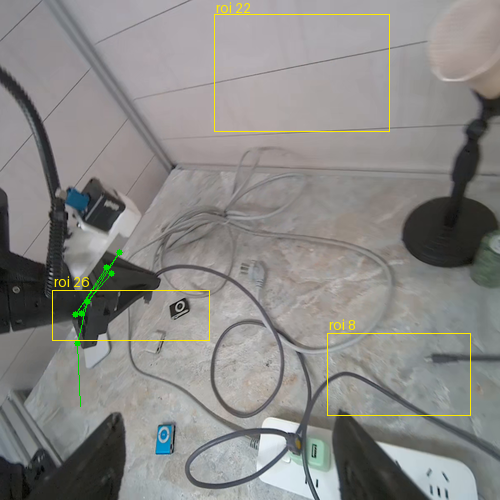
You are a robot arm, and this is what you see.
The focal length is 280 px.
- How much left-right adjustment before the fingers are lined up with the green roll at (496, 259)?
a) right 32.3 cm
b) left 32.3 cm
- a
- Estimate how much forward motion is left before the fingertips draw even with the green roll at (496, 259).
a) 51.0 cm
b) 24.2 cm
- b
